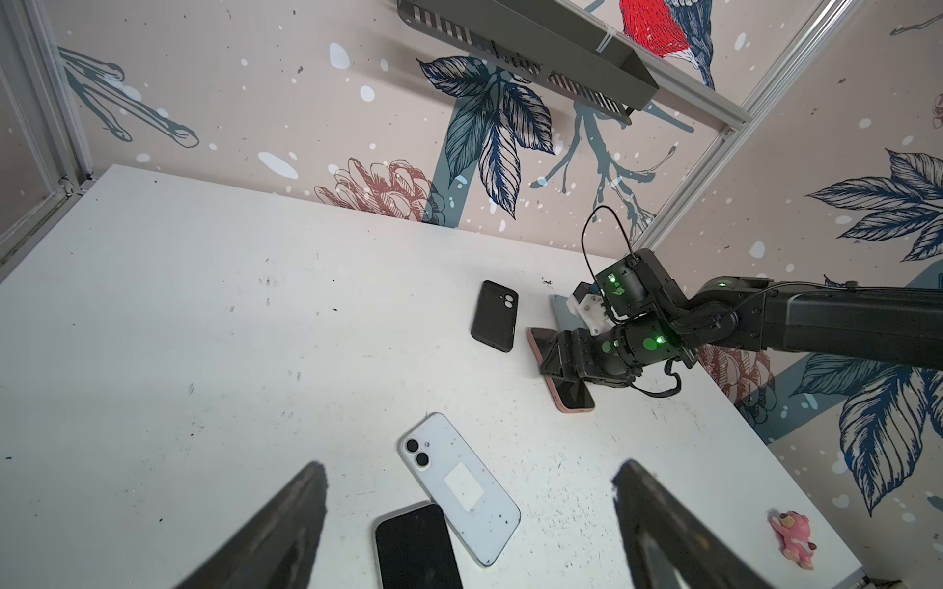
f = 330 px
Prompt: From the camera's view, to reach the small pink toy, which way must the phone case at x=483, y=514 travel horizontally?
Response: Right

Prompt: Is the phone case at x=483, y=514 wider than a width of 30 millimetres? Reply YES or NO.
Response: YES

